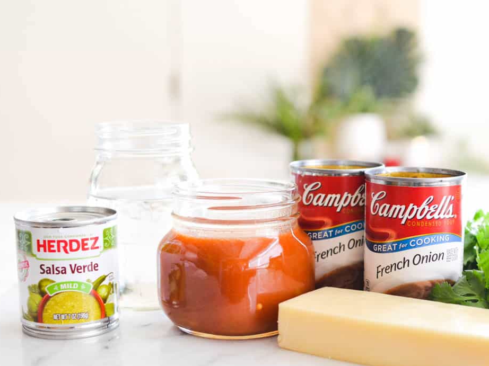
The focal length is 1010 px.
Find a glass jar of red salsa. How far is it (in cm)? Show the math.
Position in the image: (233, 257)
Edge pixels: (197, 335), (267, 181)
Size in the image = √((267 - 197)² + (335 - 181)²) = 169 px
Actual size ≈ 10.4 cm
Distance from the camera = focal length · actual size / size in the image = 1010 · 10.4 / 169 = 62.2 cm
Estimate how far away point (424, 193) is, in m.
0.625
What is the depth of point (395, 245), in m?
0.636
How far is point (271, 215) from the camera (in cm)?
63.1
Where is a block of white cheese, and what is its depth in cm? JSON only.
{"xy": [408, 335], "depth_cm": 57.4}
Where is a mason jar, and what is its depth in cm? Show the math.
Position in the image: (140, 194)
Edge pixels: (136, 309), (142, 121)
Size in the image = √((142 - 136)² + (309 - 121)²) = 188 px
Actual size ≈ 13.4 cm
Distance from the camera = focal length · actual size / size in the image = 1010 · 13.4 / 188 = 72.0 cm
